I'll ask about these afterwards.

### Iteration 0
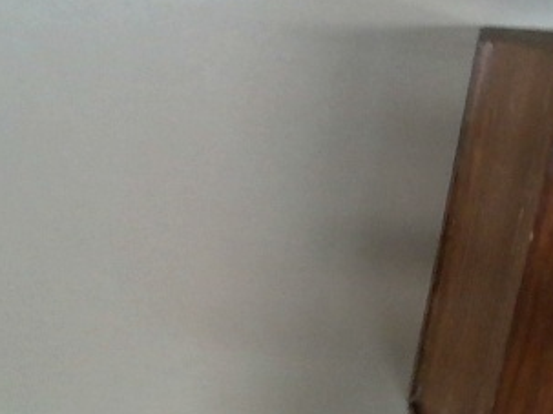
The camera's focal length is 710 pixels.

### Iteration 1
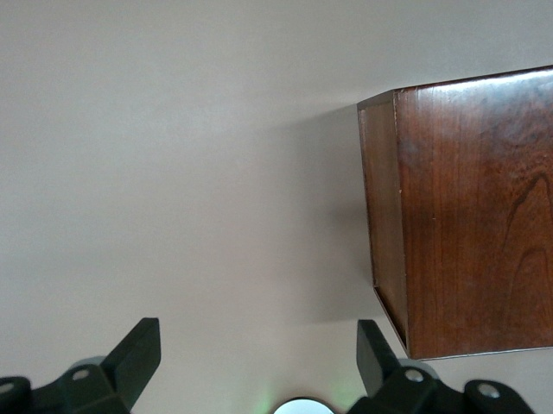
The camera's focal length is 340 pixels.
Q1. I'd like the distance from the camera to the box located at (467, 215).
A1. 389 mm

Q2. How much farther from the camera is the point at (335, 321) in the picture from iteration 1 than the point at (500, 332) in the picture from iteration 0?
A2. 238 mm

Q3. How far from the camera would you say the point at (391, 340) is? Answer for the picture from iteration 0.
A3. 643 mm

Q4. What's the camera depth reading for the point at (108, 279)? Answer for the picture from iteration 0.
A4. 641 mm

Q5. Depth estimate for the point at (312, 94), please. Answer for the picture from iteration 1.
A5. 566 mm

